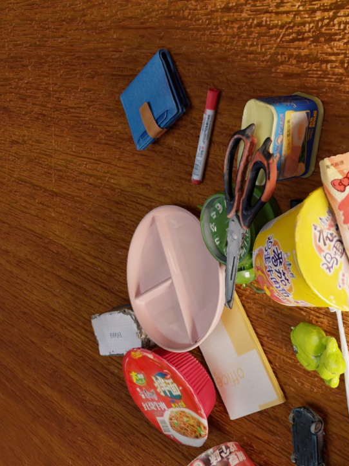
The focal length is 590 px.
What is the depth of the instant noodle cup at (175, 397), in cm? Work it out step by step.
Opposite edges: (183, 352), (184, 445)
Real span ~ 15.4 cm
Span in pixels = sqrt((184 - 183)**2 + (445 - 352)**2) = 93 px
Distance from the camera = focal length * real span / span in pixels = 590 * 15.4 / 93 = 97.7 cm
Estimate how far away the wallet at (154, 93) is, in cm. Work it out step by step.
Opposite edges: (164, 49), (139, 150)
Real span ~ 15.9 cm
Span in pixels = sqrt((164 - 139)**2 + (150 - 49)**2) = 104 px
Distance from the camera = focal length * real span / span in pixels = 590 * 15.9 / 104 = 90.2 cm
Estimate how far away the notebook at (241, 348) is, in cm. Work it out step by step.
Opposite edges: (235, 292), (284, 402)
Real span ~ 18.6 cm
Span in pixels = sqrt((284 - 235)**2 + (402 - 292)**2) = 120 px
Distance from the camera = focal length * real span / span in pixels = 590 * 18.6 / 120 = 91.5 cm
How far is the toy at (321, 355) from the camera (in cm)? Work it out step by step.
Opposite edges: (290, 331), (344, 371)
Real span ~ 8.6 cm
Span in pixels = sqrt((344 - 290)**2 + (371 - 331)**2) = 67 px
Distance from the camera = focal length * real span / span in pixels = 590 * 8.6 / 67 = 75.7 cm
